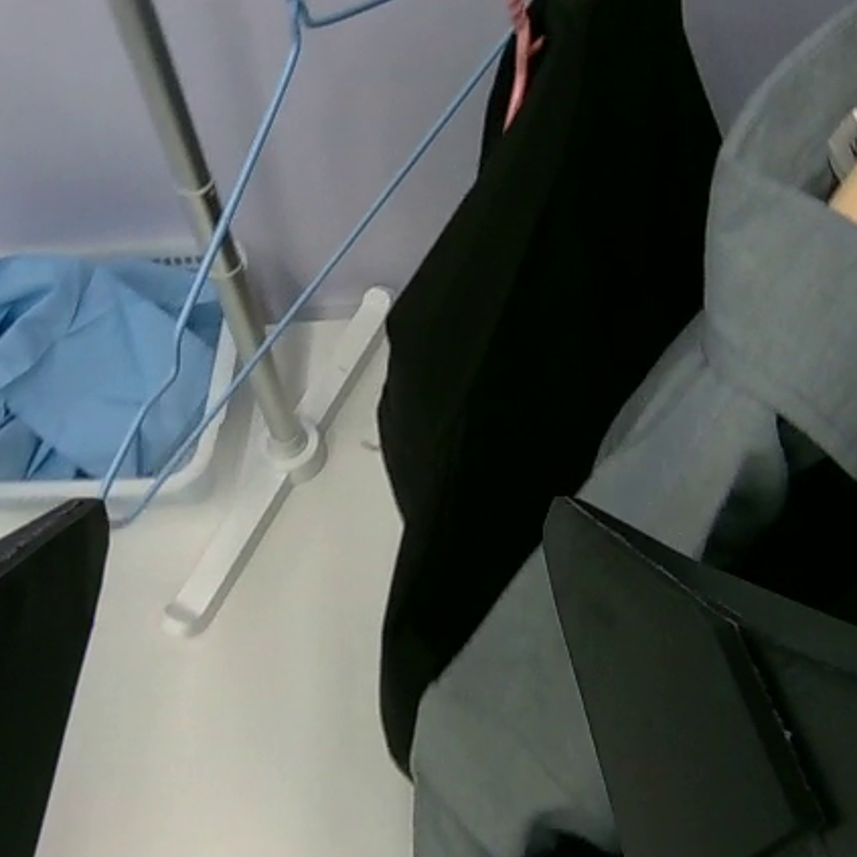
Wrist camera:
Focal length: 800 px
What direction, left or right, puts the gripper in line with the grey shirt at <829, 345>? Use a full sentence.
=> Measured against the claw, the grey shirt at <829, 345> lies right.
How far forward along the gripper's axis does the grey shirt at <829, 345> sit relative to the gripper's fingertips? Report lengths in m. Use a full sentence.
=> Looking down the gripper's axis, the fingertips are behind the grey shirt at <829, 345> by 0.051 metres.
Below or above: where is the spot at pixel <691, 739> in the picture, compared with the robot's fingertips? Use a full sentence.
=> In the picture, the spot at pixel <691, 739> is below the robot's fingertips.
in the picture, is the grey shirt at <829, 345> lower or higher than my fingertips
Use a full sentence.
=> In the picture, the grey shirt at <829, 345> appears higher than the fingertips.
